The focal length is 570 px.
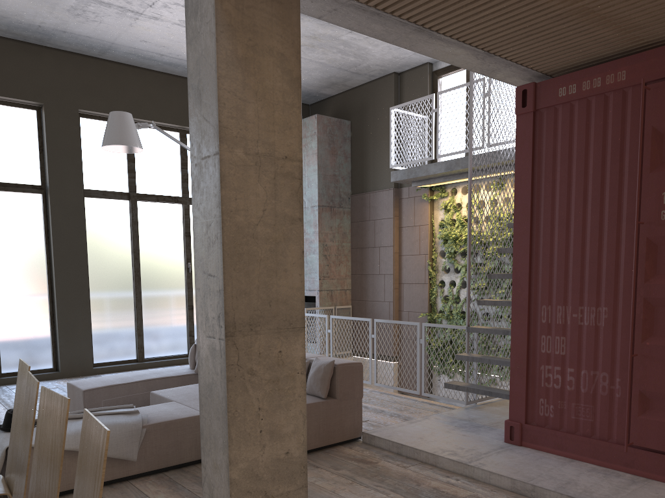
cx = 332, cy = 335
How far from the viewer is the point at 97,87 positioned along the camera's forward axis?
30.1ft

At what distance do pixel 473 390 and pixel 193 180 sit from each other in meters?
3.82

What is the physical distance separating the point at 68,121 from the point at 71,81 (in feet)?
2.06

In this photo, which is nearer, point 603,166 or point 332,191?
point 603,166

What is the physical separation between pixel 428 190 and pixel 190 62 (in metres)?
7.08

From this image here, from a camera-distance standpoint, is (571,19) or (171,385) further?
(171,385)

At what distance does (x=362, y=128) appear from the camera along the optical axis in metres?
10.6

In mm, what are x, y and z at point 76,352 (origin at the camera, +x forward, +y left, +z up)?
(9273, 4172, -289)

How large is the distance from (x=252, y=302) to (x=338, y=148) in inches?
329

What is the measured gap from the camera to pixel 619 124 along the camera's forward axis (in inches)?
166

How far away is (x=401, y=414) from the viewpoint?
6617mm

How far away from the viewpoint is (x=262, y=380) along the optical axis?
10.4 feet

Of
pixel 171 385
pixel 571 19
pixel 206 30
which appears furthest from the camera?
pixel 171 385

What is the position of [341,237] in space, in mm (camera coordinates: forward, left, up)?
(10940, -168, 1879)

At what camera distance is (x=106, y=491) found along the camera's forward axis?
4371mm

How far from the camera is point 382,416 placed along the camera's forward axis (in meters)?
6.54

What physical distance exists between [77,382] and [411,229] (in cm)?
605

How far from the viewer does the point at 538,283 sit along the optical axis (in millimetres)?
4838

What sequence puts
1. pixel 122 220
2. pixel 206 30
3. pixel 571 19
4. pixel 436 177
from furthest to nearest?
1. pixel 122 220
2. pixel 436 177
3. pixel 571 19
4. pixel 206 30

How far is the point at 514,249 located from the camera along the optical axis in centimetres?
496

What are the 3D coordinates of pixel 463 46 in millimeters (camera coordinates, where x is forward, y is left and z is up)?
(4072, -936, 2064)

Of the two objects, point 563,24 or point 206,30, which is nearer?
point 206,30

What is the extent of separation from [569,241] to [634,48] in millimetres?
1437
